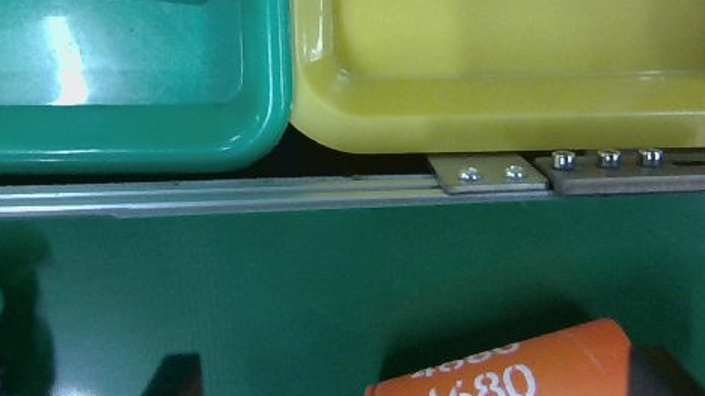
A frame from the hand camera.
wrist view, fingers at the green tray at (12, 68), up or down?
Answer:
Up
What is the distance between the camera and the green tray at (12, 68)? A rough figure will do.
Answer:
~27 cm
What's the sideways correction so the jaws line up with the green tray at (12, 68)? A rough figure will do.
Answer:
14 cm left
